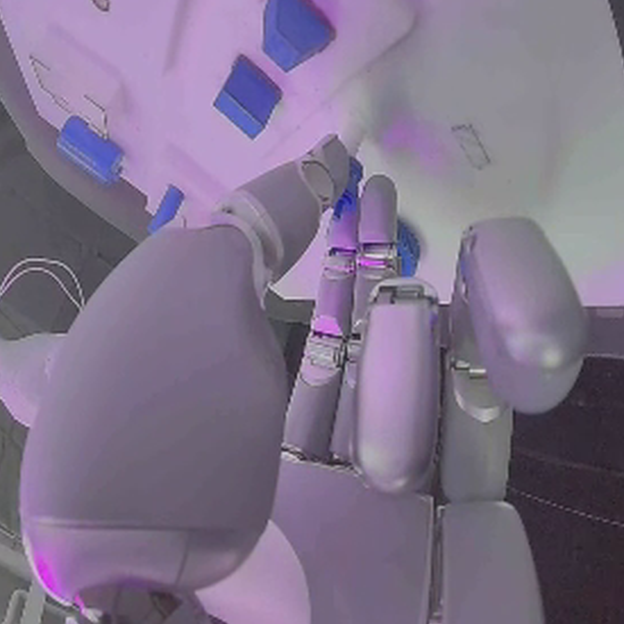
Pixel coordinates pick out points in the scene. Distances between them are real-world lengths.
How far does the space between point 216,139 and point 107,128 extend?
9.0 cm

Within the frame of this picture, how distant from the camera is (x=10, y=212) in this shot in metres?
0.800

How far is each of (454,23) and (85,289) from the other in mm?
1299

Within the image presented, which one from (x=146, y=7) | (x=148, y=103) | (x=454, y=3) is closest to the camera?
(x=454, y=3)

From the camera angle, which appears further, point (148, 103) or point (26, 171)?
point (26, 171)

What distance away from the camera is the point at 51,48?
0.116 meters

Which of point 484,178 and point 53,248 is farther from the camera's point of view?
point 53,248

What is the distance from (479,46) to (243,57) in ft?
0.274

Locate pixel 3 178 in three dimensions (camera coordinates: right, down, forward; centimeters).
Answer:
(-122.6, -41.5, 78.0)

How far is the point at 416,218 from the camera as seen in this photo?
152 mm

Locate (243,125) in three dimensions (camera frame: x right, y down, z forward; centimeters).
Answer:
(-2.6, -5.9, 11.0)

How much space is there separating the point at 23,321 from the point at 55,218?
0.354 meters

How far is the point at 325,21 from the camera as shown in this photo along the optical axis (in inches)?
3.11

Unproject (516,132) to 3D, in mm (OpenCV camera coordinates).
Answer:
(74, -48, 89)

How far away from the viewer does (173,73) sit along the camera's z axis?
12.6cm

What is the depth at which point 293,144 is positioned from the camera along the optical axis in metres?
0.140

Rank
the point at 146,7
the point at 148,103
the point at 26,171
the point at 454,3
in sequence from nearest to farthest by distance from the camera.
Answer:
the point at 454,3 → the point at 146,7 → the point at 148,103 → the point at 26,171

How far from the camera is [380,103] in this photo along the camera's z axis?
106mm

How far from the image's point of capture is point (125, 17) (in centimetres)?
9.4

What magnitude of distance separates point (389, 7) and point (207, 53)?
0.260ft

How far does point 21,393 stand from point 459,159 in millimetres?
482

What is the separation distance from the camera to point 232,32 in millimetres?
94

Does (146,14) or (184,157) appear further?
(184,157)
